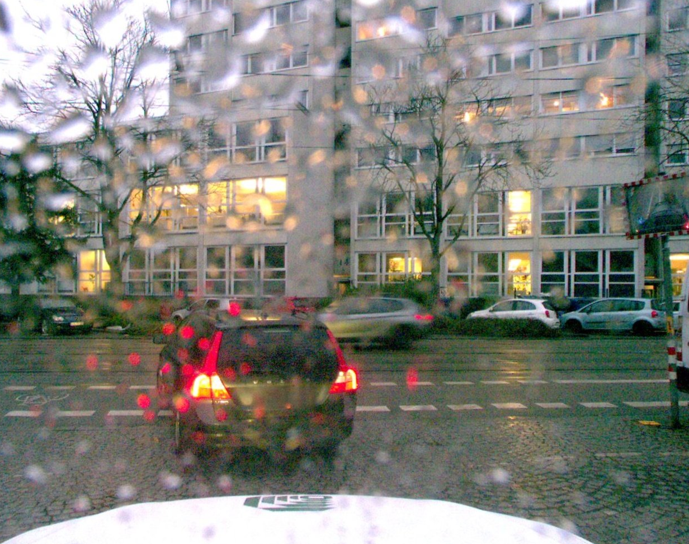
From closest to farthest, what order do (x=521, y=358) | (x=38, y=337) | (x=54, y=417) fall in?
(x=54, y=417) → (x=521, y=358) → (x=38, y=337)

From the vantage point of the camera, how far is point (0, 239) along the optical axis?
73.3ft

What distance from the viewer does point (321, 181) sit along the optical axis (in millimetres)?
34359

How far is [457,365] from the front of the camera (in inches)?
483

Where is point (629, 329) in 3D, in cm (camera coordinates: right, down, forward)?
(1146, 232, 2364)

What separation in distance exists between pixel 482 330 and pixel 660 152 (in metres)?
23.2

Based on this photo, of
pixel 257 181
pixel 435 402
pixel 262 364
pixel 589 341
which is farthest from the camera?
pixel 257 181

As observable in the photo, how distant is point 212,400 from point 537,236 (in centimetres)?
3231

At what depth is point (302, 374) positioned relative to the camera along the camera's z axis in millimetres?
5142

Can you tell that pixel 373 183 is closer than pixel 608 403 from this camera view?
No

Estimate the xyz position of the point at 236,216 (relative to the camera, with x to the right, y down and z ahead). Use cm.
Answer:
(-701, -353, 3407)

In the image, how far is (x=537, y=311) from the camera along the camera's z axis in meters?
23.3

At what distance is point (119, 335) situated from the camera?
60.4ft

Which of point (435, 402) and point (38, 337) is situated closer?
point (435, 402)

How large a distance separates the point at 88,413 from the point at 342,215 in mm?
30344

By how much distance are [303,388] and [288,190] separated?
2511cm

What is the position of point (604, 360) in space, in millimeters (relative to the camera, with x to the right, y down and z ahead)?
(6131, 2109, 13810)

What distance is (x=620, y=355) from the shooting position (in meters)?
15.0

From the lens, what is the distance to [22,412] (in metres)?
7.15

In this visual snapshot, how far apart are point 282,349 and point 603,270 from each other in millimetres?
32332

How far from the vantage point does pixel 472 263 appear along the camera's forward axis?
4030cm

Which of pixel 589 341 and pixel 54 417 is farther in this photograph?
pixel 589 341

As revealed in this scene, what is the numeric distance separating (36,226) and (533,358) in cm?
2302
